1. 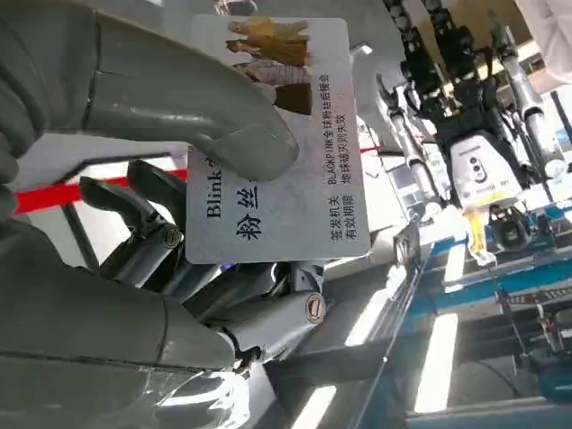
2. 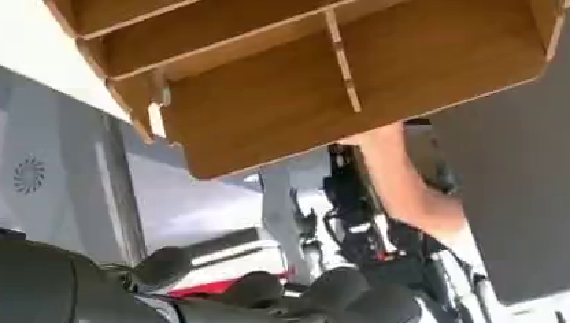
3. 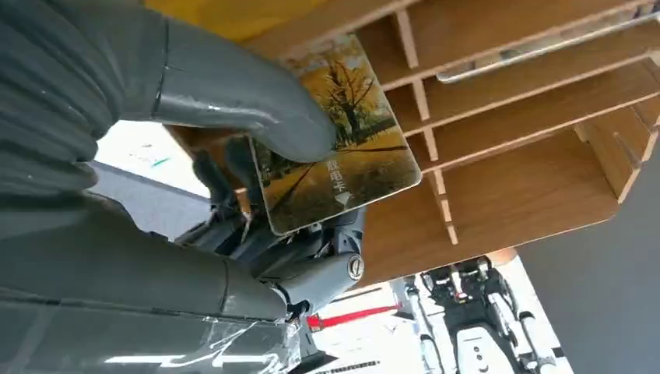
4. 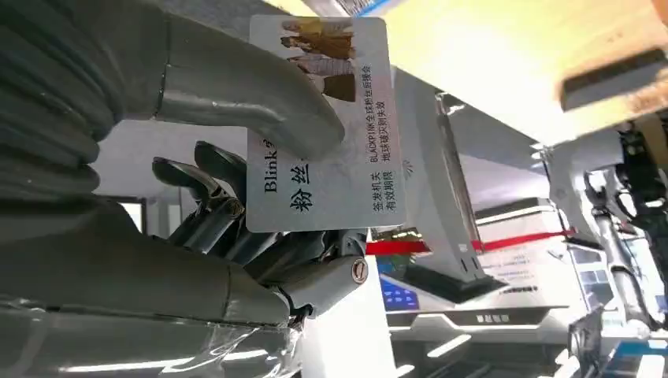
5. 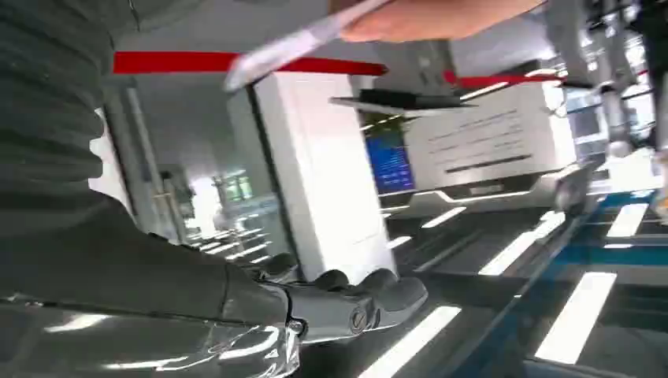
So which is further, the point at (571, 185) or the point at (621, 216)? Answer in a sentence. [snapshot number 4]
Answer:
Ranking the point at (571, 185) and the point at (621, 216) by depth, the farther comes out as the point at (571, 185).
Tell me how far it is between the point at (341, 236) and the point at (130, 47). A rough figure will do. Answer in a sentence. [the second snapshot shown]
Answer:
The real-world distance between the point at (341, 236) and the point at (130, 47) is approximately 218 centimetres.
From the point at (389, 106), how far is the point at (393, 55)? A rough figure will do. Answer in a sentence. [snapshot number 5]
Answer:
The real-world distance between the point at (389, 106) and the point at (393, 55) is approximately 27 centimetres.
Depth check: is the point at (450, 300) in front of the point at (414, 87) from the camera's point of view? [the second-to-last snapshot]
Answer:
Yes.
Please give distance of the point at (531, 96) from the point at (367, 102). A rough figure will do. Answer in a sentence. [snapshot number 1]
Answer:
The distance separating the point at (531, 96) and the point at (367, 102) is roughly 182 centimetres.
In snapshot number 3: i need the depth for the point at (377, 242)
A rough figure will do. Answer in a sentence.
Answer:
The point at (377, 242) has a depth from the camera of 26 centimetres.
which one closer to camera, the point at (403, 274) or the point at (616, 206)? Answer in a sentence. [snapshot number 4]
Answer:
Of the point at (403, 274) and the point at (616, 206), the lower depth value goes to the point at (403, 274).
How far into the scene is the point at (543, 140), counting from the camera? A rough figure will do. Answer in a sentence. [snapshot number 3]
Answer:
The distance from the camera to the point at (543, 140) comes out to 24 centimetres.
